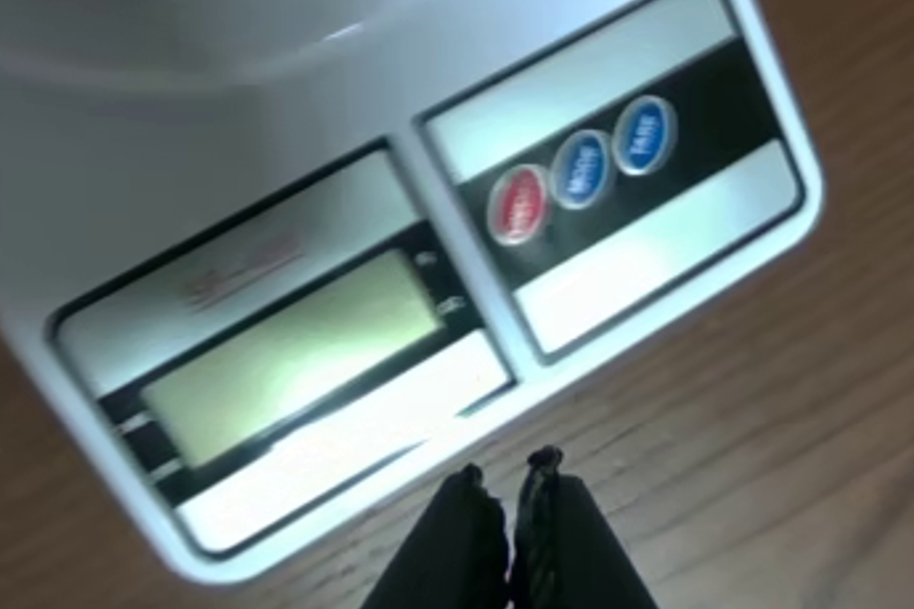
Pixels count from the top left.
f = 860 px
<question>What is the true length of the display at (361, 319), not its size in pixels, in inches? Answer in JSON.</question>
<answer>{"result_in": 2.1}</answer>
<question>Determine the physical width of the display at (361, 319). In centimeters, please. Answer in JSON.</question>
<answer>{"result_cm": 1.8}</answer>
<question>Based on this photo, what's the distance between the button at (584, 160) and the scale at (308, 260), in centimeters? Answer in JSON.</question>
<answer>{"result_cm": 5.6}</answer>
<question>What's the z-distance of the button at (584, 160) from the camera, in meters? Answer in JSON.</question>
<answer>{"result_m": 0.169}</answer>
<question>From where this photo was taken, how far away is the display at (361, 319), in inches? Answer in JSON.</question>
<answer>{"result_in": 6.4}</answer>
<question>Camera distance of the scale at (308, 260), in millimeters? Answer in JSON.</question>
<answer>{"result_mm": 157}</answer>
